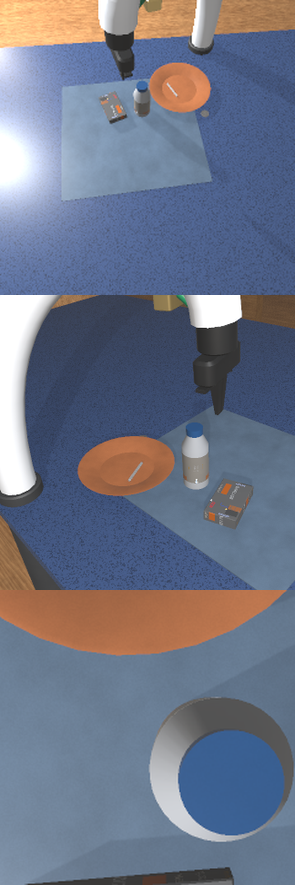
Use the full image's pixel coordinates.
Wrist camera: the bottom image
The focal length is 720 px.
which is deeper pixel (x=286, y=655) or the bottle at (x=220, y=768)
pixel (x=286, y=655)
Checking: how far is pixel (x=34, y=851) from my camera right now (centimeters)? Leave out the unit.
33.2
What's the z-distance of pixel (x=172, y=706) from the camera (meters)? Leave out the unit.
0.327
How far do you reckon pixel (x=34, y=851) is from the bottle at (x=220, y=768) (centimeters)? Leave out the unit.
15.2
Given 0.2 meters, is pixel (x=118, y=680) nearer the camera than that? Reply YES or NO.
NO.
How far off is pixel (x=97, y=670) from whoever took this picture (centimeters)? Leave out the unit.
32.7
